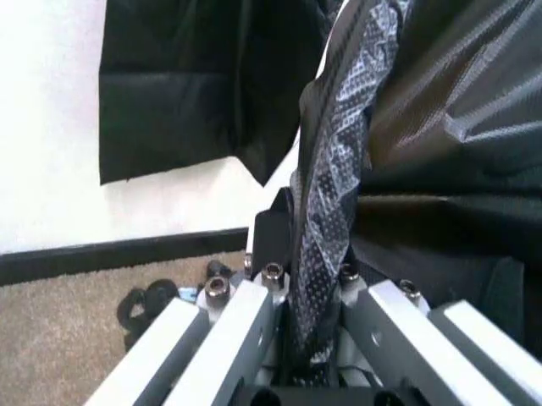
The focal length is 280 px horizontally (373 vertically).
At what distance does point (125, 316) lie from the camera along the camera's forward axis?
48.0cm

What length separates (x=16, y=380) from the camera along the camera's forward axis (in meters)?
0.377

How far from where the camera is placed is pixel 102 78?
277 millimetres

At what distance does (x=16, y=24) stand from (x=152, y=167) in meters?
0.172

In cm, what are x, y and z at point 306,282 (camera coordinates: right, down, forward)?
(1.1, 1.8, 8.5)

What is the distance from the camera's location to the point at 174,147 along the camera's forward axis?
0.379 m

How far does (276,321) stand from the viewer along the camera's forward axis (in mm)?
94

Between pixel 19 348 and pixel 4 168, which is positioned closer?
pixel 4 168

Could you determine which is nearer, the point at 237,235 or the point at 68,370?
the point at 68,370

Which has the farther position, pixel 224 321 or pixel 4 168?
pixel 4 168

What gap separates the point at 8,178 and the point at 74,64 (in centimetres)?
15.4

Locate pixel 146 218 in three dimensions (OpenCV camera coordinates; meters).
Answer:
(-0.228, 0.020, 0.502)

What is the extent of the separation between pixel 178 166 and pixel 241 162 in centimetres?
15.6

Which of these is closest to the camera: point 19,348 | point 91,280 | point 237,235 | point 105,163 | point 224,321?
point 224,321

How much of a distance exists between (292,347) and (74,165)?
42.2cm

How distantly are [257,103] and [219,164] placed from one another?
132 mm

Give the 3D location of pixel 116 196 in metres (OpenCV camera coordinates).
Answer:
(-0.256, -0.009, 0.450)

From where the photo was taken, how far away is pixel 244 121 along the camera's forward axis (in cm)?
44.8

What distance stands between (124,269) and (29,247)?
0.482ft

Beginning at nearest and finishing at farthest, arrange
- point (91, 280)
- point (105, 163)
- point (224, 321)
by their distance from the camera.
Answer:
point (224, 321)
point (105, 163)
point (91, 280)

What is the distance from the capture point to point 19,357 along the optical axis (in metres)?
0.392

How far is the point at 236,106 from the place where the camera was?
43.1cm

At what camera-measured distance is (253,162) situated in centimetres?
47.3
